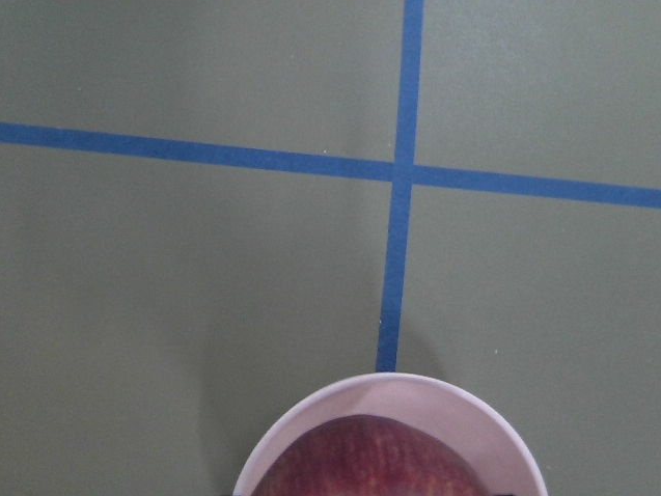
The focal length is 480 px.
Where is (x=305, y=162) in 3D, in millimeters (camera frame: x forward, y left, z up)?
(239, 12, 42)

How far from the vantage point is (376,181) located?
0.787 feet

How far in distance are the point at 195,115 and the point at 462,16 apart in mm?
145

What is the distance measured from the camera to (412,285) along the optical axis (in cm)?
23.8

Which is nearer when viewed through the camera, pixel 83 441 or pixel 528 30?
pixel 83 441

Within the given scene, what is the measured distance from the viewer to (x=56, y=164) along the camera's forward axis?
23.5cm

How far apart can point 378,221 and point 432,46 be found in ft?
0.309

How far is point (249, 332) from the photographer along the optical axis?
9.17 inches

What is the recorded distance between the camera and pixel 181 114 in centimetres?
23.8

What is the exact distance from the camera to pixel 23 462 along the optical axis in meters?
0.225

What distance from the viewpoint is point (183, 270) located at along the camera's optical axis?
23.4 centimetres

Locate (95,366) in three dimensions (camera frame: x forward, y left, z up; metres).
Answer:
(0.229, 0.112, -0.057)

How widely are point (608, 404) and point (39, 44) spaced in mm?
334

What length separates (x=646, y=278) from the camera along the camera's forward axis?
0.795 ft

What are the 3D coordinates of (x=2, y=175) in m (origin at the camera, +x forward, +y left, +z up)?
(0.234, 0.160, 0.035)

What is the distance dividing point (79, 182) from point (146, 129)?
0.136 feet

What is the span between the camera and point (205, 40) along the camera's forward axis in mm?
241

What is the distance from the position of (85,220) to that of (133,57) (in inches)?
3.31

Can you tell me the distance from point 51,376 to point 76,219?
0.076m
